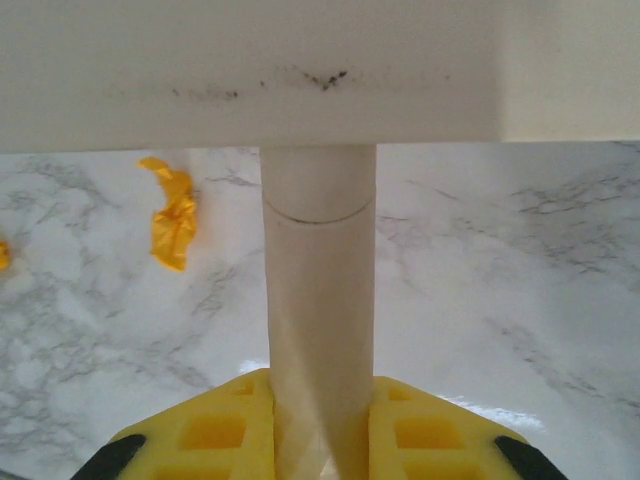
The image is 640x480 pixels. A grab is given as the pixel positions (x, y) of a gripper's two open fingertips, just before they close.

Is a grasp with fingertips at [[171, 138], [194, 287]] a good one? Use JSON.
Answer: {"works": true}

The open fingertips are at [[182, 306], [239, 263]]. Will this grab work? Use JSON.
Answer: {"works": false, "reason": "misses"}

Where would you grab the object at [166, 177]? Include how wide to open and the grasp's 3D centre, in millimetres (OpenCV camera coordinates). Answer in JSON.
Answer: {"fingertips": [[169, 142], [192, 284]], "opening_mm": 83, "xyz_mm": [-80, -18, 227]}

